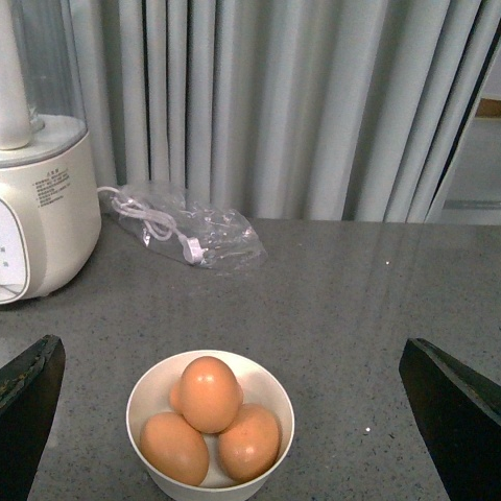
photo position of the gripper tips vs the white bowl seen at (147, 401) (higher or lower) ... higher
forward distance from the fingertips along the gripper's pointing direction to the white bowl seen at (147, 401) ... 14.1 cm
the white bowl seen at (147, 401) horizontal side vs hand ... left
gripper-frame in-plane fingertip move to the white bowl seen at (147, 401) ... 4.2 cm left and 18.3 cm down
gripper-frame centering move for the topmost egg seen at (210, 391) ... 0.4 cm right and 14.6 cm down
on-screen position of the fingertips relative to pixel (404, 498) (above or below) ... above
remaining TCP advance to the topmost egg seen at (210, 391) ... 11.7 cm
